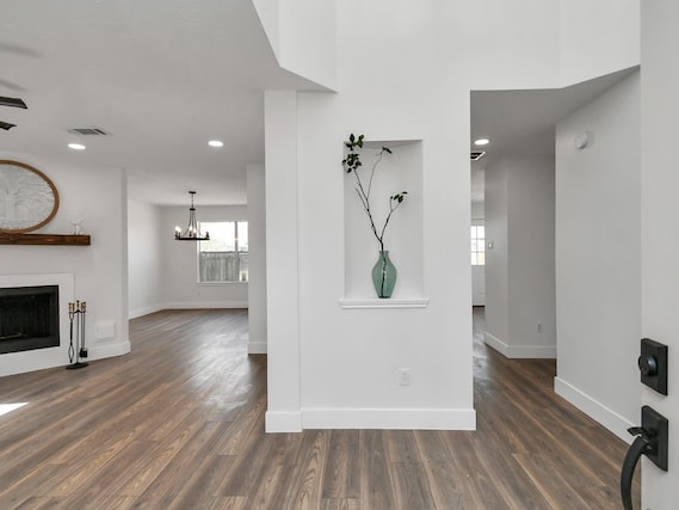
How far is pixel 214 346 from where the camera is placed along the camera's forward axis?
5.04m

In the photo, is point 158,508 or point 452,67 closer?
point 158,508

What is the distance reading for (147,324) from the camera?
6826 mm

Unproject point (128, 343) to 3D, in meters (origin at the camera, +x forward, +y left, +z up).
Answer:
(4.82, 2.87, -1.21)

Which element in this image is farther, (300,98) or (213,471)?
(300,98)

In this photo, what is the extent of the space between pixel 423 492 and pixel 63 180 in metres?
5.11

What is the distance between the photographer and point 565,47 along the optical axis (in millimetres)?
2395

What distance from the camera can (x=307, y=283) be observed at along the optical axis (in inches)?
101

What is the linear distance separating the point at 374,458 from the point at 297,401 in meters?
0.67

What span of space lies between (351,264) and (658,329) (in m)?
2.18

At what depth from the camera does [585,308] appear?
8.98ft

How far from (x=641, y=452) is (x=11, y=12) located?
2.96 metres

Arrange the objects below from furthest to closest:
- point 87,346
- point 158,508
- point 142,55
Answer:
point 87,346 > point 142,55 > point 158,508

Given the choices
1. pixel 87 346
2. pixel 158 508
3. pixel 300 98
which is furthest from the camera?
pixel 87 346

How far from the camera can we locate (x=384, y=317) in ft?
8.33

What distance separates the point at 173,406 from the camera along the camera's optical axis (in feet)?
9.83

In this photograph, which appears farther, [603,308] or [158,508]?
[603,308]

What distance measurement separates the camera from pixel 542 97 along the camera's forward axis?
256 cm

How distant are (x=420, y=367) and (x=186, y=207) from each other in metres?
7.65

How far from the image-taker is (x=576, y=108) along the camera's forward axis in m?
2.74

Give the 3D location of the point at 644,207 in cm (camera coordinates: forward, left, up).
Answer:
(68, -63, 10)

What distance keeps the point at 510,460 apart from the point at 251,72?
2971 millimetres

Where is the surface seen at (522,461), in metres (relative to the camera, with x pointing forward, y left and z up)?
(2.07, -1.13, -1.27)
